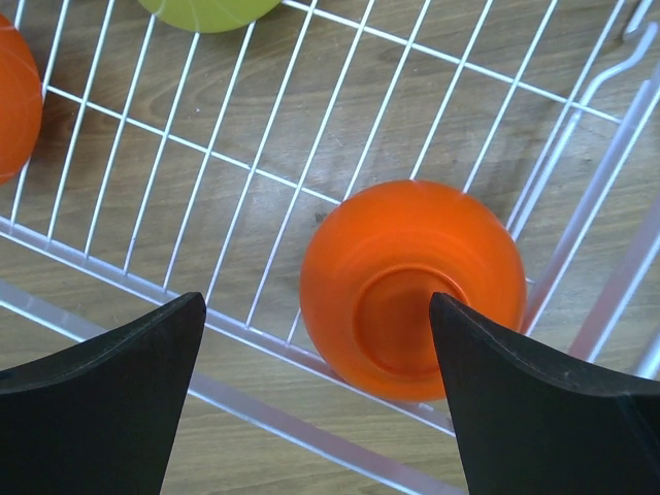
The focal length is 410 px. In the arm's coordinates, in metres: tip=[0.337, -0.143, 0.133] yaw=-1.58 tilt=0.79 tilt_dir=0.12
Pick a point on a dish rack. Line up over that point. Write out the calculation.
Dish rack: pixel (281, 342)
Spot straight below the gripper: (325, 290)
Offset right in the picture ≈ -0.044 m
Offset up in the picture ≈ -0.054 m
Picture right, in the arm's axes = (cos(yaw), sin(yaw)) = (cos(-1.58), sin(-1.58)) = (-0.009, -1.000)
Picture up, in the arm's axes = (-sin(yaw), cos(yaw)) = (1.000, -0.009)
Move = offset right × picture right + offset up × picture up = -0.044 × (-0.009, -1.000) + (-0.054) × (1.000, -0.009) = (-0.054, 0.044) m
Goal = tip + move = (0.337, -0.143) + (-0.054, 0.044) = (0.283, -0.099) m
Length of the move = √((-0.054)² + 0.044²) = 0.070 m
Already lined up (within 0.02 m)? 0.070 ≥ 0.02, so no
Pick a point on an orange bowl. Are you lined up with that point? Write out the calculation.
Orange bowl: pixel (404, 241)
Spot straight below the gripper: (325, 290)
Offset right in the picture ≈ 0.033 m
Offset up in the picture ≈ 0.021 m
Picture right, in the arm's axes = (cos(yaw), sin(yaw)) = (cos(-1.58), sin(-1.58)) = (-0.009, -1.000)
Picture up, in the arm's axes = (-sin(yaw), cos(yaw)) = (1.000, -0.009)
Move = offset right × picture right + offset up × picture up = 0.033 × (-0.009, -1.000) + 0.021 × (1.000, -0.009) = (0.021, -0.033) m
Goal = tip + move = (0.337, -0.143) + (0.021, -0.033) = (0.358, -0.176) m
Length of the move = √(0.021² + (-0.033)²) = 0.039 m
Lined up (within 0.02 m)? 0.039 ≥ 0.02, so no
